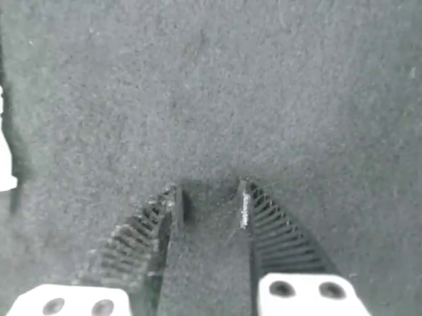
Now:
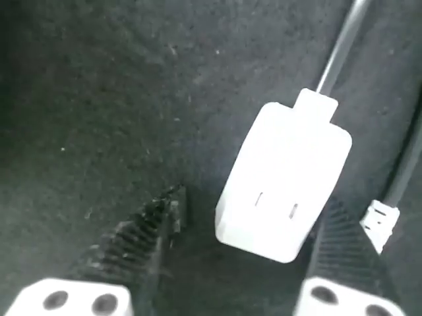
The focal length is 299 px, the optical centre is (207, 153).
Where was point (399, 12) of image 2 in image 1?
out of view
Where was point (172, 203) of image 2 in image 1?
moved
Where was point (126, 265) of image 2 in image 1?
on the gripper
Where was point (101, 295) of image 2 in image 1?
on the gripper
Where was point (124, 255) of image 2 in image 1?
on the gripper
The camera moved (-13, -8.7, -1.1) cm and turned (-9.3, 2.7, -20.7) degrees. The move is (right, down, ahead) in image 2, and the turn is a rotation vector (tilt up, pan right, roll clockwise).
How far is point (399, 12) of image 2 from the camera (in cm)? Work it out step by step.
In image 1: out of view, so can't triangulate
Depth ≈ 9.3 cm
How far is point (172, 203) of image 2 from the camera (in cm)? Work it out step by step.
In image 1: it moved, so can't triangulate
Depth ≈ 10.6 cm
